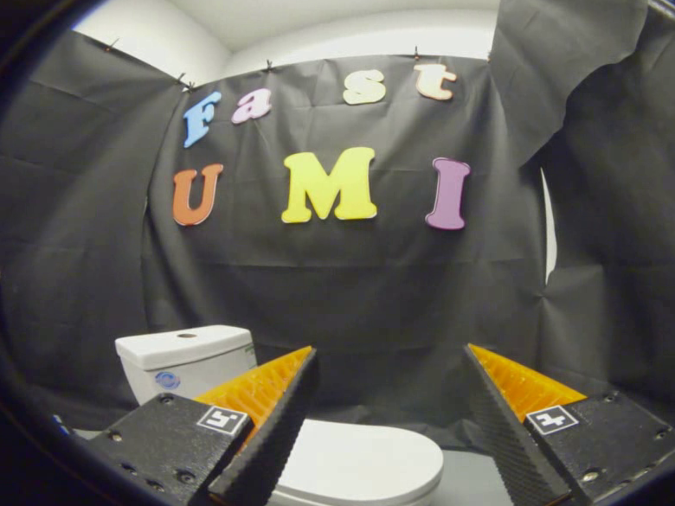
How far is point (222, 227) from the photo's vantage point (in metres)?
1.016

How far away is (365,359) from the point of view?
0.915m

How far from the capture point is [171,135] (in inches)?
43.43

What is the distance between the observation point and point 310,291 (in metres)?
0.948

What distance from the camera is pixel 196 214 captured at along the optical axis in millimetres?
1045

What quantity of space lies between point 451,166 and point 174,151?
1244 mm

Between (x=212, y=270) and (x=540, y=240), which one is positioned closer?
(x=540, y=240)

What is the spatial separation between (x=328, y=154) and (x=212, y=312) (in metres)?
0.822

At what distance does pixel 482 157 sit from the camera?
0.803 metres

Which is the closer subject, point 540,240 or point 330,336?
point 540,240

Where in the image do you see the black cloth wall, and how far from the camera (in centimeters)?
(368, 289), 90.6 centimeters

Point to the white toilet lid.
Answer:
(361, 460)

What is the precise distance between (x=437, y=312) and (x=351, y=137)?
757mm

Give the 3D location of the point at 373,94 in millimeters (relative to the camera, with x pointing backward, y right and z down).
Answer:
(-894, 105, -689)

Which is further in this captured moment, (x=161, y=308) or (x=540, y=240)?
(x=161, y=308)

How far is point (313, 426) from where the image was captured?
0.618m

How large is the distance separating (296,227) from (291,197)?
123mm

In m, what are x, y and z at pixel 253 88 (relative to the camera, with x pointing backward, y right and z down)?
(-1.024, -0.434, -0.841)

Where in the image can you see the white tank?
(183, 359)

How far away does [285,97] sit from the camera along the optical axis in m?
0.965
